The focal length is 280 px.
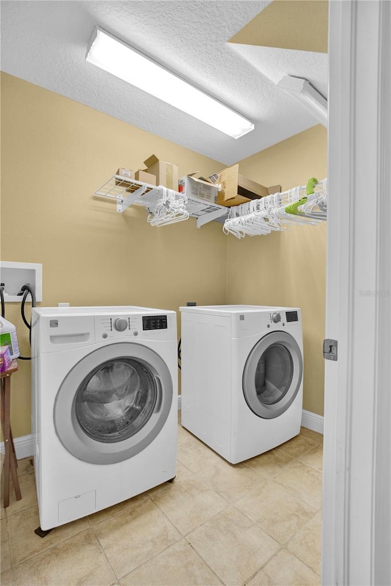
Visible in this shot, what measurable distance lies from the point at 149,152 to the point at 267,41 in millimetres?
1203

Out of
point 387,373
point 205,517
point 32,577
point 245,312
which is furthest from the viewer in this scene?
point 245,312

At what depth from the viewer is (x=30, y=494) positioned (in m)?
1.51

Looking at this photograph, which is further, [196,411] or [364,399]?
[196,411]

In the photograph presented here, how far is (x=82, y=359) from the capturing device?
1.29 metres

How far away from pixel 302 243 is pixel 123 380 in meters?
1.74

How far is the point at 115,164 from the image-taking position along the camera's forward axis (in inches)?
88.1

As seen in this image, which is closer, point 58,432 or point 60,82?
point 58,432

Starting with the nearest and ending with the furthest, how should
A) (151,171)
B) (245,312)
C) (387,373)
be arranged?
(387,373)
(245,312)
(151,171)

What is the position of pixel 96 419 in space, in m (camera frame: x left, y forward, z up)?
(0.48, 1.39, -0.62)

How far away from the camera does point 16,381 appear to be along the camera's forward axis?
72.2 inches

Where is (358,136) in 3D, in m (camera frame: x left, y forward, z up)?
(-0.40, 0.69, 0.38)

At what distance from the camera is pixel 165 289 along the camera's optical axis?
2.52 metres

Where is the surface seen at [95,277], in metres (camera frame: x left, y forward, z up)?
(0.75, 2.14, 0.12)

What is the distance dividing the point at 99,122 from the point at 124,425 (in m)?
2.12

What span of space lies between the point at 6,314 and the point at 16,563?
1.25 meters

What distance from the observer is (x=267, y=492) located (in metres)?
1.54

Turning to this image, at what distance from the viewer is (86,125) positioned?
2098 mm

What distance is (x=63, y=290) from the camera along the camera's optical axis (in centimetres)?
199

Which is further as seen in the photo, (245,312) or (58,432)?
(245,312)

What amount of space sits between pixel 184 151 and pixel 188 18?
1.24 meters

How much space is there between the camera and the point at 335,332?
726mm

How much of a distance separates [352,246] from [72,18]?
5.85 ft
